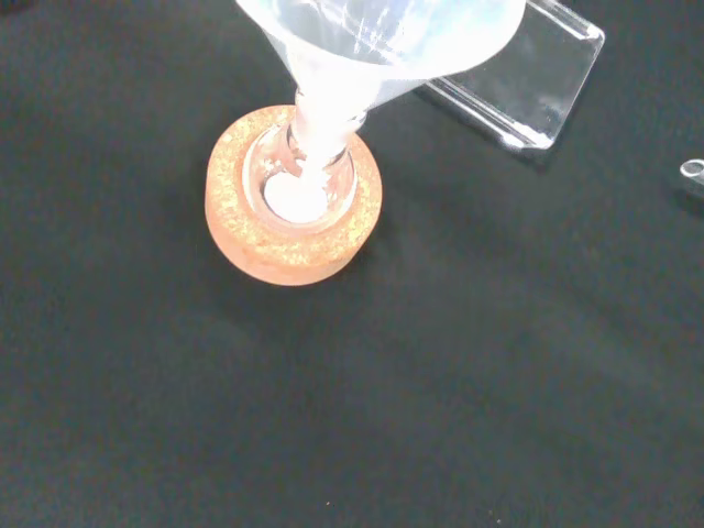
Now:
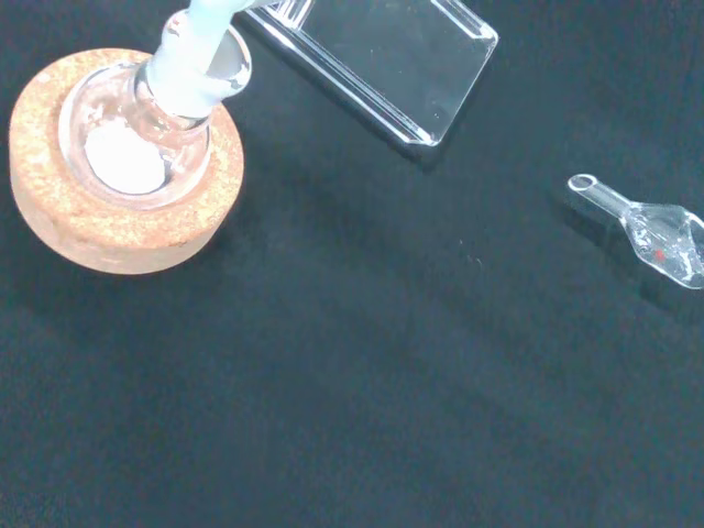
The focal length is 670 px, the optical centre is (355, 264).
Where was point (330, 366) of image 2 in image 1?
[462, 352]
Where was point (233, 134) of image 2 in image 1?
[372, 165]
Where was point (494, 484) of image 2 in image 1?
[613, 449]
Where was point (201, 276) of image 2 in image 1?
[352, 282]
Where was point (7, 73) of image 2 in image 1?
[194, 131]
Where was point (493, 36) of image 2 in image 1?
[600, 36]
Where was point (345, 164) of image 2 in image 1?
[466, 174]
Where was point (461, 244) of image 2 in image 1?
[575, 237]
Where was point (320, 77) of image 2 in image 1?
[440, 98]
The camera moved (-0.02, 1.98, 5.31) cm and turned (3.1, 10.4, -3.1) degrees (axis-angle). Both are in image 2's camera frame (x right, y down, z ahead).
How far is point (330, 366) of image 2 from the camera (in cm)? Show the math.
Same point in image 1: (462, 352)
Lens distortion: small
Without the rotation = (462, 352) rotated by (-3.1, -10.4, 3.1) degrees = (334, 390)
Shift in y = 390 − 366 = 24 px
Pixels from centre = 390 − 264 = 126 px
Depth = (focal length × move down − pixels from centre × move ahead) ÷ shift = (670 × 1.98 − 126 × 5.31) ÷ 24 = (1326.6 − 669.06) ÷ 24 = 657.54 ÷ 24 = 27.4 cm
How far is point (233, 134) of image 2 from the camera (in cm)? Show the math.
Same point in image 1: (372, 165)
Lens distortion: small
Without the rotation = (372, 165) rotated by (-3.1, -10.4, 3.1) degrees = (254, 199)
Shift in y = 199 − 134 = 65 px
Pixels from centre = 199 − 264 = -65 px
Depth = (focal length × move down − pixels from centre × move ahead) ÷ shift = (670 × 1.98 − (-65) × 5.31) ÷ 65 = (1326.6 − (-345.15)) ÷ 65 = 1671.75 ÷ 65 = 25.7 cm
